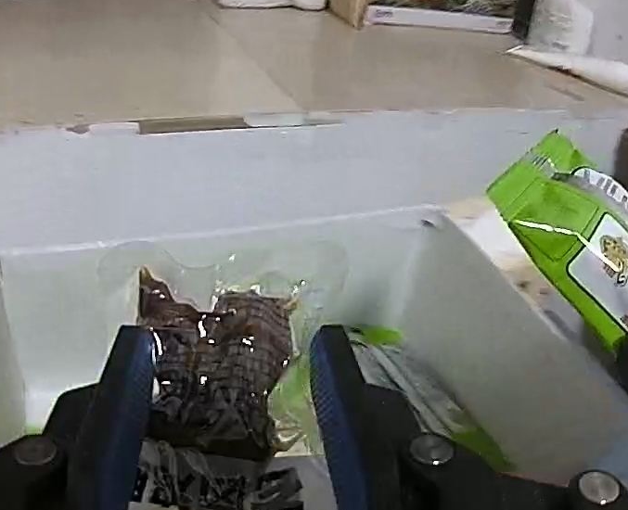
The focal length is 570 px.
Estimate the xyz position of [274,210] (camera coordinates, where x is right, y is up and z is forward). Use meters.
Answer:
(-0.035, 0.039, 0.507)

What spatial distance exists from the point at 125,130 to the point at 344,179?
0.204m

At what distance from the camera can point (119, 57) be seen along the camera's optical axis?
0.528 metres

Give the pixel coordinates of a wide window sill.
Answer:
(57, 71)

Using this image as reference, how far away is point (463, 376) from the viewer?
37.5cm

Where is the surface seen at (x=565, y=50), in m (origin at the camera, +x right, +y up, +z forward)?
(0.389, 0.294, 0.764)

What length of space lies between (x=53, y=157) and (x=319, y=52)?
1.147ft

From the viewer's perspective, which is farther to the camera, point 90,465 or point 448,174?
point 448,174

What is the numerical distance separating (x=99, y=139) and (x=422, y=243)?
25.1 centimetres

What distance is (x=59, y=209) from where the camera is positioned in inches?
16.56

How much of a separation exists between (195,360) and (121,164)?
320mm

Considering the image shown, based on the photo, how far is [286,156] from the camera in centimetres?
48.0

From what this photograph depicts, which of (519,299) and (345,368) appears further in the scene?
(519,299)

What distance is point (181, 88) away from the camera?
1.587 ft

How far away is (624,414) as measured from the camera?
0.249m

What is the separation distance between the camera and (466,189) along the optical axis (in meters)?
0.593

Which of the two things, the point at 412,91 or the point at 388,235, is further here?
the point at 412,91

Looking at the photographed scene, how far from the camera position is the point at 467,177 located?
0.585 metres
